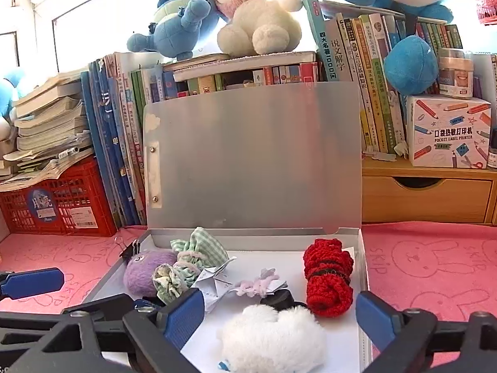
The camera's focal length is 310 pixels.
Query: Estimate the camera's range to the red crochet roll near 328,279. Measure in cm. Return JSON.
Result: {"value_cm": 28.5}
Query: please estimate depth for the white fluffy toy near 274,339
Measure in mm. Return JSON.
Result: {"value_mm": 227}
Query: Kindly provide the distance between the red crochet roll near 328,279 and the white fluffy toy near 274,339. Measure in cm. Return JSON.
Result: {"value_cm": 8.4}
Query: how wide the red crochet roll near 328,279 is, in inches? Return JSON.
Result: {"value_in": 1.7}
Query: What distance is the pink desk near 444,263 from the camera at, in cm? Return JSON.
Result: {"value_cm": 34.9}
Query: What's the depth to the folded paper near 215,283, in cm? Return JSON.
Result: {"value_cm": 31.0}
